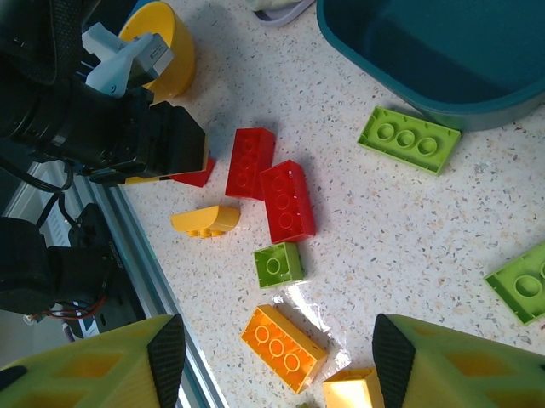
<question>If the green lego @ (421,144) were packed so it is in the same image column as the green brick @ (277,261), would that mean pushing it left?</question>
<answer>Yes</answer>
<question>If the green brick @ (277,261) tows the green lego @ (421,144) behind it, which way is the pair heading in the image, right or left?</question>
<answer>Left</answer>
